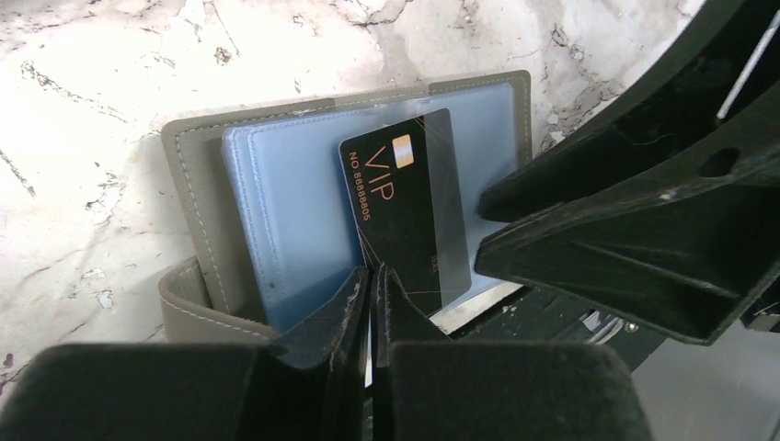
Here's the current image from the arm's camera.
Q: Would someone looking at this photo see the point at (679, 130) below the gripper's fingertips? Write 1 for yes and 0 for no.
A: 0
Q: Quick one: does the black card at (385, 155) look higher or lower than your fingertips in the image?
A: higher
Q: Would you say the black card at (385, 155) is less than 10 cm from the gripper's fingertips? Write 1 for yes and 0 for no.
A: 1
